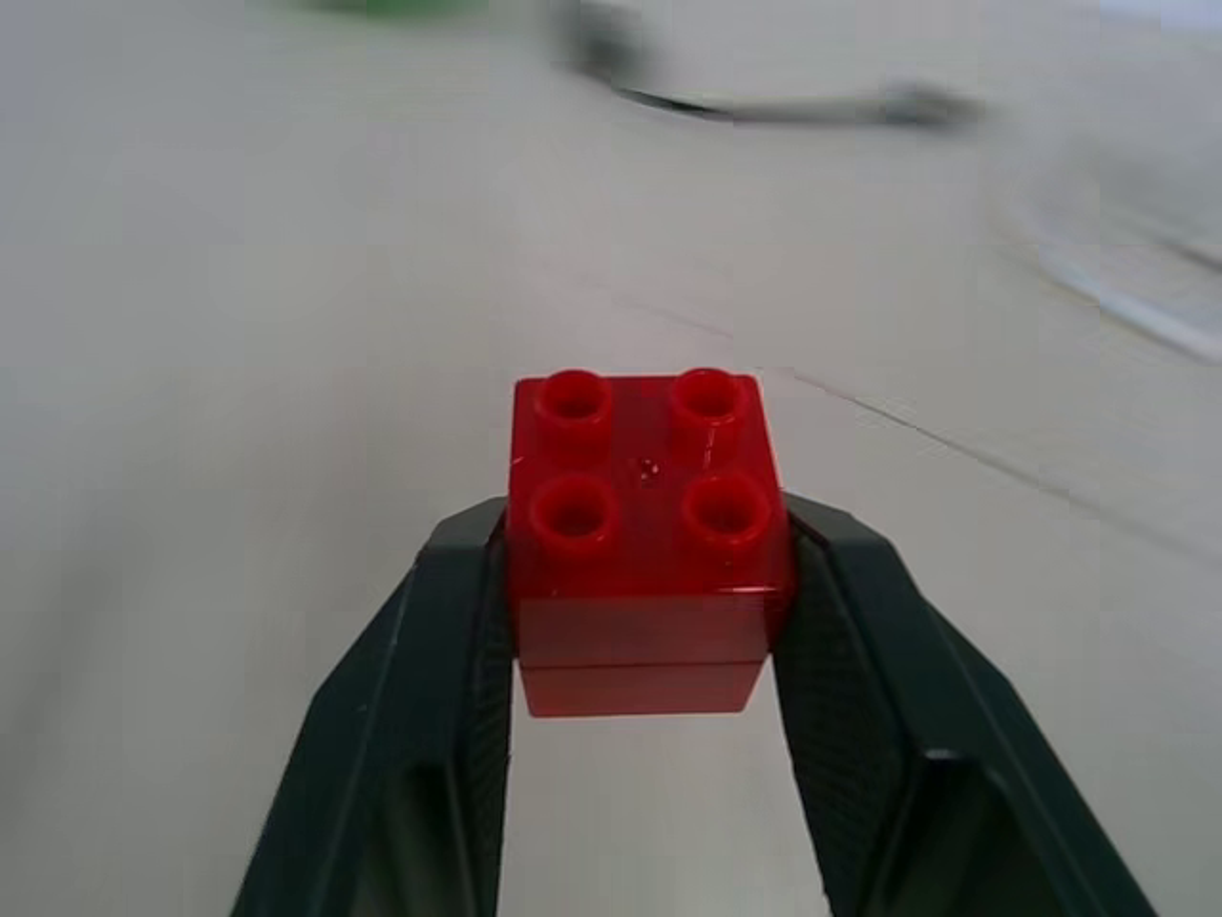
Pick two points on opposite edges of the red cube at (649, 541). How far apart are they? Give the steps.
Physical span ≈ 3.0 cm
Opposite edges: (507, 545), (790, 538)
Span in the image = √((790 − 507)² + (545 − 538)²) = 283 px
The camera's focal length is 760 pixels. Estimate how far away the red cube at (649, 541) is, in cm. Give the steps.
Distance from the camera = focal length × physical span ÷ span in the image = 760 × 3.0 ÷ 283 = 8.1 cm
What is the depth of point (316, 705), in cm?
6.3
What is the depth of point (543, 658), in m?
0.090
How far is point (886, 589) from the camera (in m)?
0.069
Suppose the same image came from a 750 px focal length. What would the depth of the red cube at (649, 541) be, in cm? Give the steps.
Distance from the camera = focal length × physical span ÷ span in the image = 750 × 3.0 ÷ 283 = 8.0 cm
